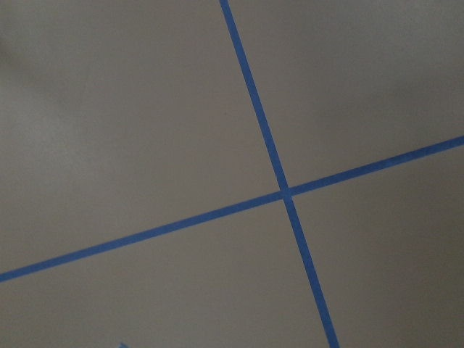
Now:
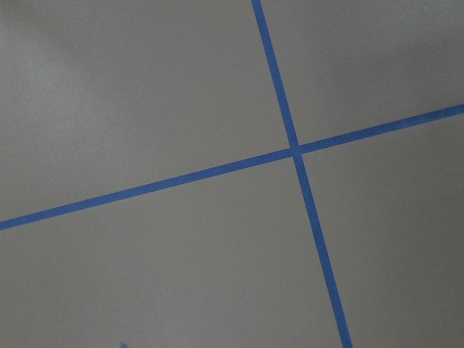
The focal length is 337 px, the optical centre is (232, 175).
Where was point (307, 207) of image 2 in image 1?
[299, 249]
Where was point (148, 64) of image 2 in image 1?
[140, 116]
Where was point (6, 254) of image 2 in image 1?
[0, 309]
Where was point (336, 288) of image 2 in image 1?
[333, 329]
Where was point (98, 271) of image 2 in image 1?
[94, 323]
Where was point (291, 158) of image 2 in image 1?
[282, 200]
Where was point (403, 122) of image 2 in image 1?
[387, 161]
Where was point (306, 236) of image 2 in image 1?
[301, 278]
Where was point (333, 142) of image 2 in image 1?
[321, 183]
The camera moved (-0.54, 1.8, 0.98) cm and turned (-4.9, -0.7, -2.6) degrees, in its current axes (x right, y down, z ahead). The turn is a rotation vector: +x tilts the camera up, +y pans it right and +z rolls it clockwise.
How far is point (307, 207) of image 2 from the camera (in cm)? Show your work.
Match in image 1: (299, 249)
Lens distortion: small
Corrected for the turn = (299, 249) rotated by (4.9, 0.7, 2.6) degrees = (299, 222)
Shift in y = 222 - 207 = 15 px
Pixels from centre = 222 - 175 = 47 px
Depth = (focal length * move down - pixels from centre * move ahead) / shift = (337 * 1.8 - 47 * 0.98) / 15 = (606.6 - 46.06) / 15 = 560.54 / 15 = 37.4 cm
